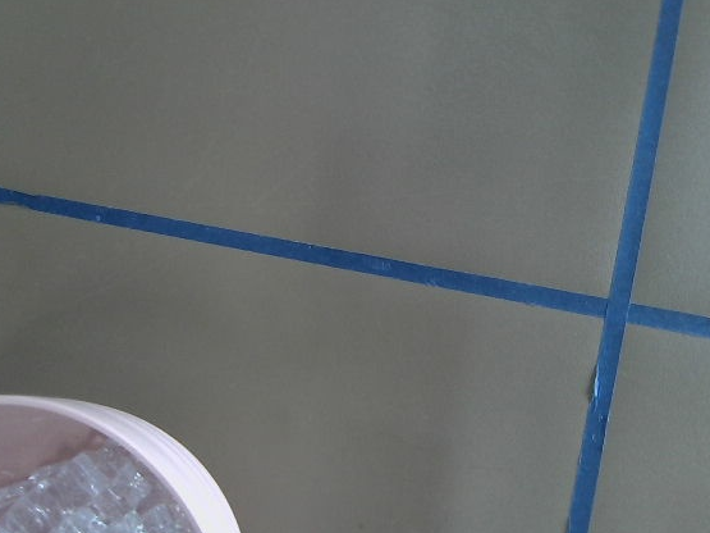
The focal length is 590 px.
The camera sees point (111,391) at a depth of 33.8 centimetres.
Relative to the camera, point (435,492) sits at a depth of 30.8 centimetres.
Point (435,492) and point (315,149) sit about 19.4 centimetres from each other.
